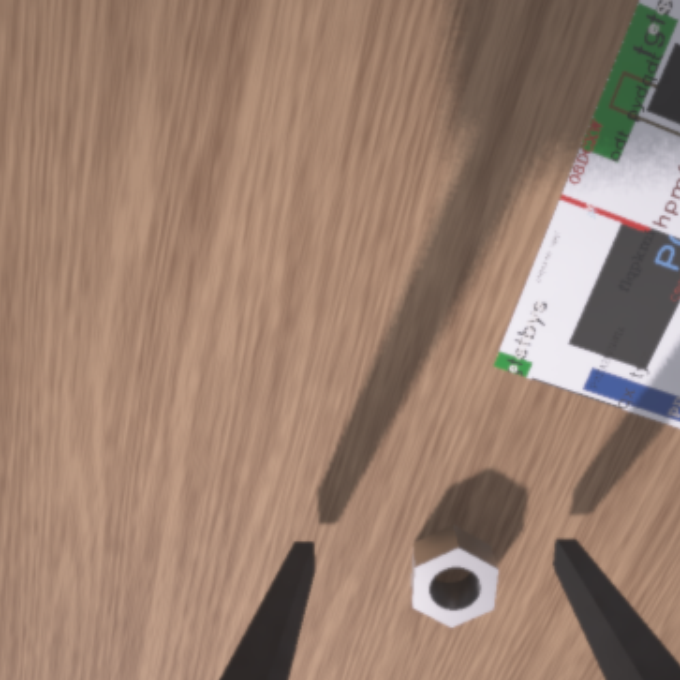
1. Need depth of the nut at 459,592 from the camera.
About 0.144 m
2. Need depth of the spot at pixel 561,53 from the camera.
About 0.124 m
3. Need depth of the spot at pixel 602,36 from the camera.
About 0.122 m
